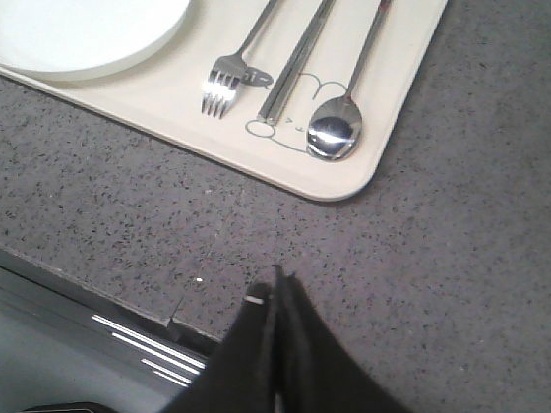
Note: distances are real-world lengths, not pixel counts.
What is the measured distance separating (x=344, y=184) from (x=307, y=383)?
0.838 ft

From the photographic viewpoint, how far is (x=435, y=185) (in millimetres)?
325

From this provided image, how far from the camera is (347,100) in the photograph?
1.112ft

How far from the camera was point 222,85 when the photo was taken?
0.360 m

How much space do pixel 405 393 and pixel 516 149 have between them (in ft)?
0.611

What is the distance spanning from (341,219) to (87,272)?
0.160 meters

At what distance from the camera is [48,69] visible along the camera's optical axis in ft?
1.191

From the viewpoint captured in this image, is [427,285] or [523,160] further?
[523,160]

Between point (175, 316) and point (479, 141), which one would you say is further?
point (479, 141)

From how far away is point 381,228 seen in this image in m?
0.310

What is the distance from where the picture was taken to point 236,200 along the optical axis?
318 millimetres

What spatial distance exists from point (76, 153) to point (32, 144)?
0.106 ft

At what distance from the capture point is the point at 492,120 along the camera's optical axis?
353mm

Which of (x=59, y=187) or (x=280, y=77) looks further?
(x=280, y=77)

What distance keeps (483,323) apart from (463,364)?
0.027m

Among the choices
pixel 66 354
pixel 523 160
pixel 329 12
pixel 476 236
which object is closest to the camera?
pixel 476 236

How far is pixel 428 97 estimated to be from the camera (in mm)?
363

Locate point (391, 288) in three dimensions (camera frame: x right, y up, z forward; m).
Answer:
(0.068, -0.048, 0.291)

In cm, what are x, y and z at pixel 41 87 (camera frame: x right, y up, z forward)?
(-17.2, 8.8, 35.3)

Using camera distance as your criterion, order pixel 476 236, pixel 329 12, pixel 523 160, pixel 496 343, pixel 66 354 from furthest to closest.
pixel 66 354 > pixel 329 12 > pixel 523 160 > pixel 476 236 > pixel 496 343

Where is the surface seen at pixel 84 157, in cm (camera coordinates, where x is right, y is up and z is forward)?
(-13.1, 3.3, 33.1)

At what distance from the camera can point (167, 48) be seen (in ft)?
1.248

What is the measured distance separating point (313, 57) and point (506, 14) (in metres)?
0.172
